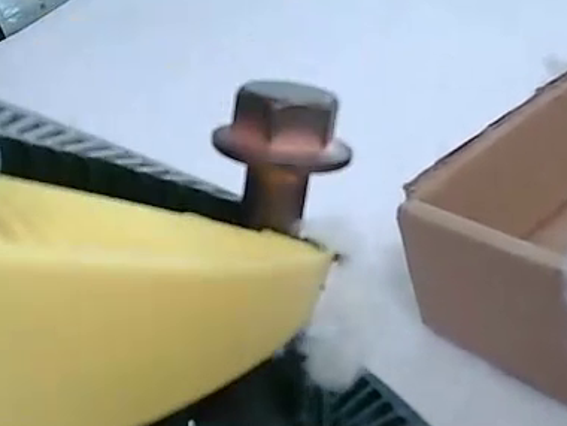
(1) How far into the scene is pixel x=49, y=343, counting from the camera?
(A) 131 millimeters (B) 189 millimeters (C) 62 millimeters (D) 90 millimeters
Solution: (C)
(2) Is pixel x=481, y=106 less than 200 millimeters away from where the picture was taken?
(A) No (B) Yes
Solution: (A)
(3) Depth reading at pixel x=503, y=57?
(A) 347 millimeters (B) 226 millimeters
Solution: (A)
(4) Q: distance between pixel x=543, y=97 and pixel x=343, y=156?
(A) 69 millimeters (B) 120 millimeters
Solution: (B)
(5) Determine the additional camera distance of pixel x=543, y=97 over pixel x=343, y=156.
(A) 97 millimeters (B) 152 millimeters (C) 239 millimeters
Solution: (A)
